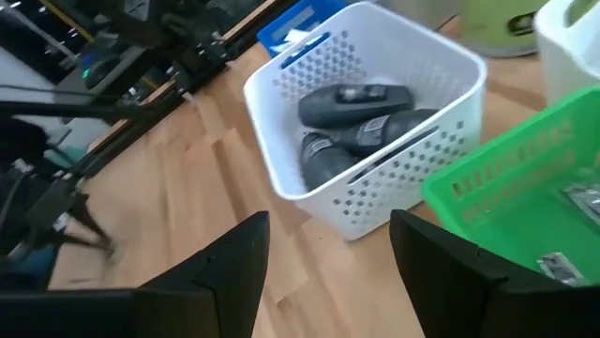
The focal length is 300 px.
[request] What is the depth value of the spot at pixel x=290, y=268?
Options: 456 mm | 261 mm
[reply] 261 mm
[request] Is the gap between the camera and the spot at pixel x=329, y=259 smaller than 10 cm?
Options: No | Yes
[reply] No
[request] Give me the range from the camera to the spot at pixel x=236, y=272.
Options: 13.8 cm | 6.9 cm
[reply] 6.9 cm
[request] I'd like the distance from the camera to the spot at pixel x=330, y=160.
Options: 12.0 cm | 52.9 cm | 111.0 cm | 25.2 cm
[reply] 25.2 cm
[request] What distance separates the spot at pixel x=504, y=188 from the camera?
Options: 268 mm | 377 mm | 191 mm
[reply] 191 mm
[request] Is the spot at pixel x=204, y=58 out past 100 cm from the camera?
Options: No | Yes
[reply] No
